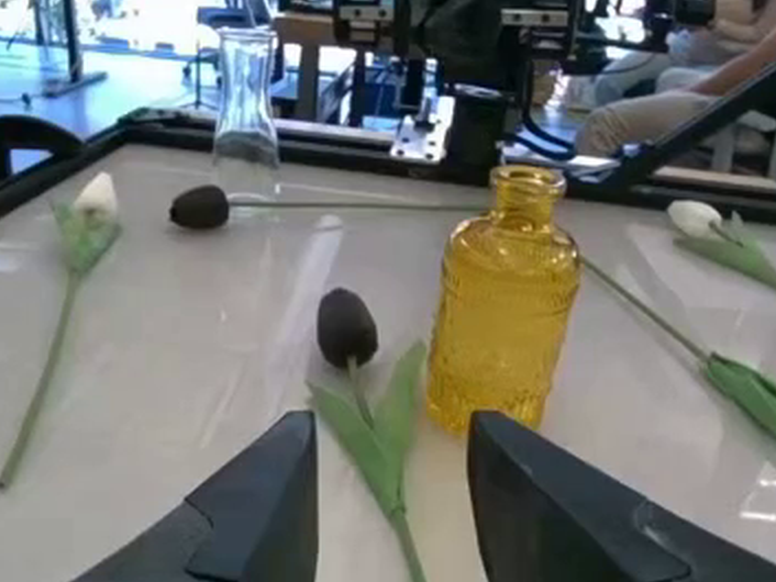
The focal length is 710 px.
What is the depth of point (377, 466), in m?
0.339
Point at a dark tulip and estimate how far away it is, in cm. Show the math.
Location: (348, 334)
Edges: (317, 328), (377, 328)
Size in pixels = 377 - 317 = 60 px
Real size ≈ 3.3 cm
Depth = focal length * real size / size in pixels = 710 * 3.3 / 60 = 39.0 cm
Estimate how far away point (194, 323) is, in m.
0.443
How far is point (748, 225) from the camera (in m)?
0.678
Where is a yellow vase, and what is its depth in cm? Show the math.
Location: (513, 258)
Edges: (443, 292), (569, 310)
Size in pixels = sqrt((569 - 443)^2 + (310 - 292)^2) = 127 px
Real size ≈ 5.9 cm
Depth = focal length * real size / size in pixels = 710 * 5.9 / 127 = 33.0 cm
